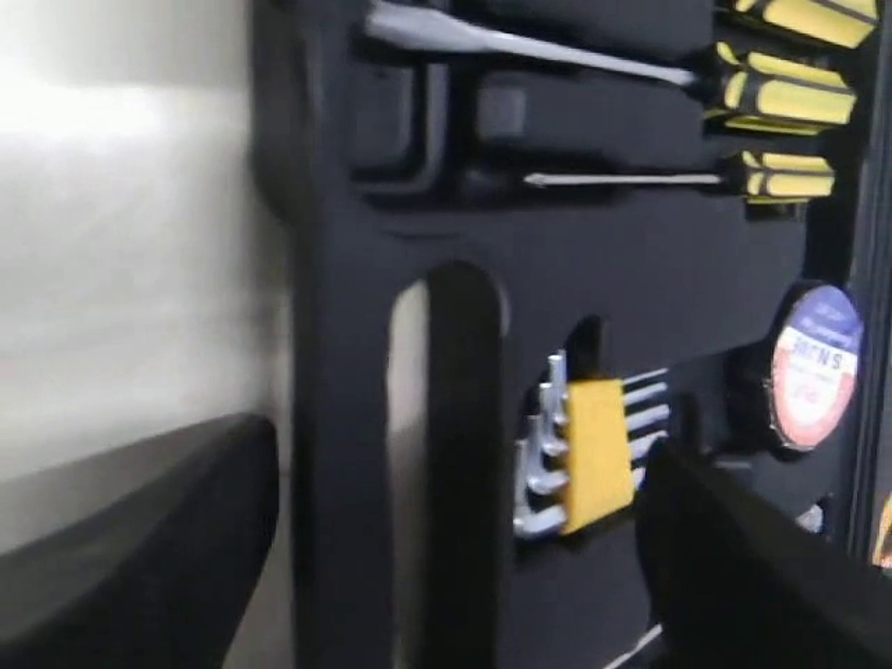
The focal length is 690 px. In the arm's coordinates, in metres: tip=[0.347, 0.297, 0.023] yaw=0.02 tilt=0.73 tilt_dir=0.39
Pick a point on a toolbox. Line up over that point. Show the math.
Toolbox: at (335, 418)
Going straight down, the gripper lands at: (379, 465)
Offset right in the picture ≈ -0.022 m
Offset up in the picture ≈ 0.017 m
Picture right, in the arm's axes = (cos(yaw), sin(yaw)) = (cos(0.02), sin(0.02)) = (1.000, 0.020)
Picture up, in the arm's axes = (-sin(yaw), cos(yaw)) = (-0.020, 1.000)
Move = offset right × picture right + offset up × picture up = -0.022 × (1.000, 0.020) + 0.017 × (-0.020, 1.000) = (-0.022, 0.017) m
New position = tip + move = (0.347, 0.297) + (-0.022, 0.017) = (0.325, 0.314) m
Distance to move = √((-0.022)² + 0.017²) = 0.028 m
Already lined up (within 0.02 m)? 0.028 ≥ 0.02, so no
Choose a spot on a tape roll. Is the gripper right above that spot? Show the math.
Tape roll: at (816, 364)
Going straight down, the gripper lands at: (379, 465)
Offset right in the picture ≈ 0.144 m
Offset up in the picture ≈ 0.008 m
Picture right, in the arm's axes = (cos(yaw), sin(yaw)) = (cos(0.02), sin(0.02)) = (1.000, 0.020)
Picture up, in the arm's axes = (-sin(yaw), cos(yaw)) = (-0.020, 1.000)
Move = offset right × picture right + offset up × picture up = 0.144 × (1.000, 0.020) + 0.008 × (-0.020, 1.000) = (0.144, 0.011) m
New position = tip + move = (0.347, 0.297) + (0.144, 0.011) = (0.491, 0.308) m
Distance to move = √(0.144² + 0.011²) = 0.144 m
Lined up (within 0.02 m)? 0.144 ≥ 0.02, so no
